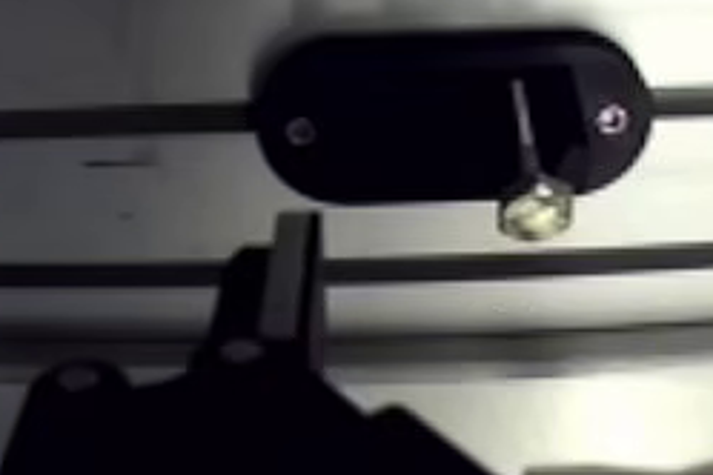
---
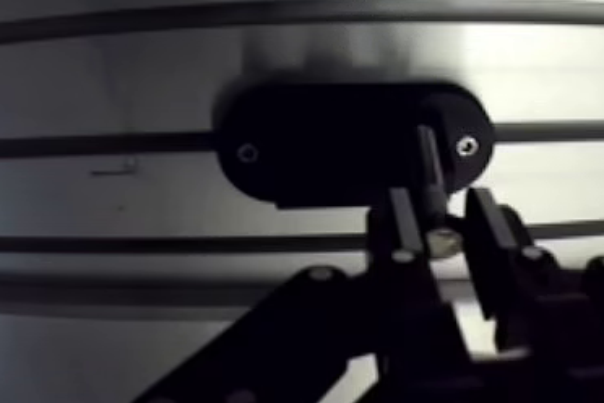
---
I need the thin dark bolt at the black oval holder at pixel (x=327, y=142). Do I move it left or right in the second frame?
left

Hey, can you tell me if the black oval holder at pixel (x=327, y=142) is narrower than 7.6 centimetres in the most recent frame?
yes

